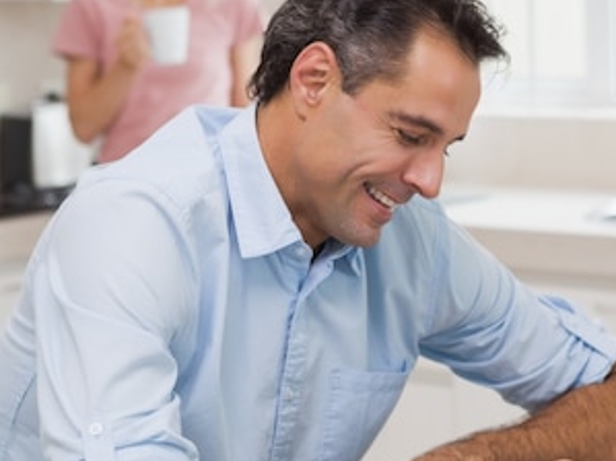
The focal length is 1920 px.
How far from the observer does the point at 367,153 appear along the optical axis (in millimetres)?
1861

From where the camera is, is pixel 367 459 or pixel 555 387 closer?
pixel 555 387

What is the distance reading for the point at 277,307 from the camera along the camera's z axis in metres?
1.96

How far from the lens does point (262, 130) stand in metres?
1.98

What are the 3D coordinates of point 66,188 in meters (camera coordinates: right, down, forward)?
(-0.61, -0.11, 4.93)

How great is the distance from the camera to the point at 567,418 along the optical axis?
87.5 inches

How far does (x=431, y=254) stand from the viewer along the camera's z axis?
7.12ft

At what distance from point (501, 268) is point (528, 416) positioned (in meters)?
0.18

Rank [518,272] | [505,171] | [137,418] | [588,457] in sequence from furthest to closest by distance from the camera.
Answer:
1. [505,171]
2. [518,272]
3. [588,457]
4. [137,418]

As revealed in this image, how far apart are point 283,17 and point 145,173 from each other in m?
0.22

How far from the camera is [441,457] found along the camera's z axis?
6.78 feet

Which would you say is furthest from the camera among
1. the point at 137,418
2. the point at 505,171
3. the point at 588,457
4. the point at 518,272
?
the point at 505,171

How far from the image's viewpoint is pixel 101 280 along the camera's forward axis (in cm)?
178

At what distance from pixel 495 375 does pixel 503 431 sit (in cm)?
13

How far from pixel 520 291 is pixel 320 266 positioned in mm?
408

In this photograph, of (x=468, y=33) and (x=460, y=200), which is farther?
(x=460, y=200)

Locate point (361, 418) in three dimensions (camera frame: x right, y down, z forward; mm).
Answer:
(57, 202, 2055)

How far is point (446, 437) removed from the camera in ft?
14.0

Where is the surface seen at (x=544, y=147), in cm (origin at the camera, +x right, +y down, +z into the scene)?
(59, -21, 478)

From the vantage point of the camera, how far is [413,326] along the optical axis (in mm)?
2149

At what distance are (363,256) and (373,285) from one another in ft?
0.13

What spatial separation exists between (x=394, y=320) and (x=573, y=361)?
0.32 metres
